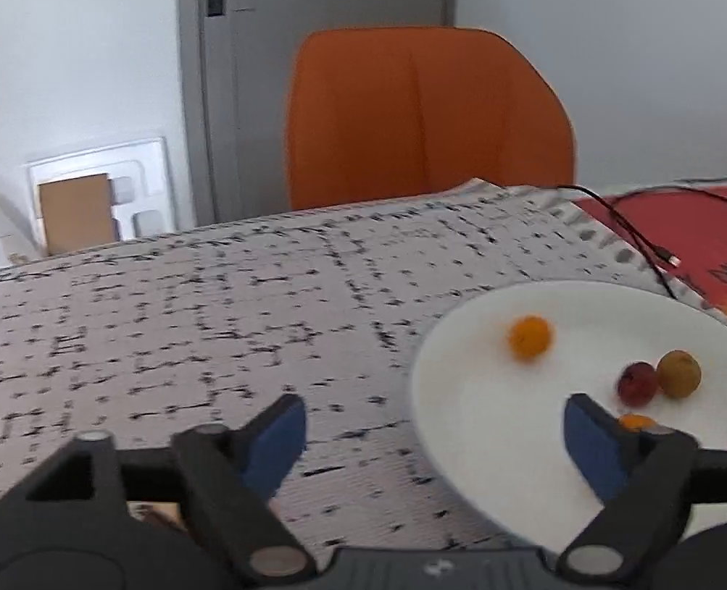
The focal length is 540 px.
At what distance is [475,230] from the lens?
0.460 m

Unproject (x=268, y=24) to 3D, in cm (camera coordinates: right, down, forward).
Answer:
(-31.0, -81.0, 147.6)

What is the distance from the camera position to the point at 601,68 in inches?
41.77

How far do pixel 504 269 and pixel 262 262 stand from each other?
0.191 m

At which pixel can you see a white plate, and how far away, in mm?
(719, 343), 270 mm

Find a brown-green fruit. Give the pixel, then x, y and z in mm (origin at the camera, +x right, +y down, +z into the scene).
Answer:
[679,372], at (173, 45, 260)

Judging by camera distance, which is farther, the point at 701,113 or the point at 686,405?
the point at 701,113

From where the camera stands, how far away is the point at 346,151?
708 millimetres

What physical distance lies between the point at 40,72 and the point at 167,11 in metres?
0.436

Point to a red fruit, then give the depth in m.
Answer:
(637, 383), 0.262 m

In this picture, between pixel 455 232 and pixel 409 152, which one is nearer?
pixel 455 232

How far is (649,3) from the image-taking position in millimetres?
867

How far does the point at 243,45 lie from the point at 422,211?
1.259 metres

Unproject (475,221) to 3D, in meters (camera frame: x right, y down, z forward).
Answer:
(0.102, -0.068, 0.486)

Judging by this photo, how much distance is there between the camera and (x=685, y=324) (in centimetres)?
28.8

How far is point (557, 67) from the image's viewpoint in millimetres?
1211

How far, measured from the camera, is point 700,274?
1.363 feet

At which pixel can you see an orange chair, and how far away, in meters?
(429, 119), 0.802 meters

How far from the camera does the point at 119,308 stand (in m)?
0.375

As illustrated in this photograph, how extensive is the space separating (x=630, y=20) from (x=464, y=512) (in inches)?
43.49

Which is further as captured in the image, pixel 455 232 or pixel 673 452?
pixel 455 232
